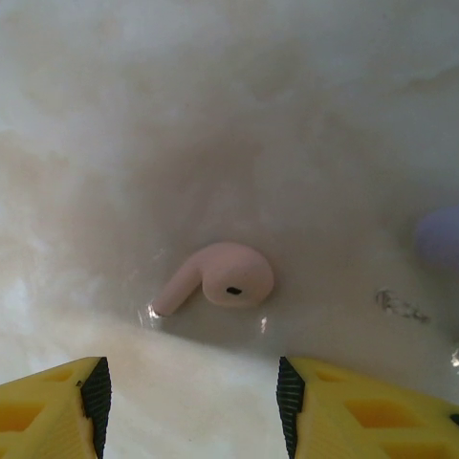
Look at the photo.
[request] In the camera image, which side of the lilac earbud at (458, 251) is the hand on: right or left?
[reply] left
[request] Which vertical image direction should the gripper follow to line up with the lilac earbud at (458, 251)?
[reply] up
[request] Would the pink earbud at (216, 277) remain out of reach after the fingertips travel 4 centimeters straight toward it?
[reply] nope
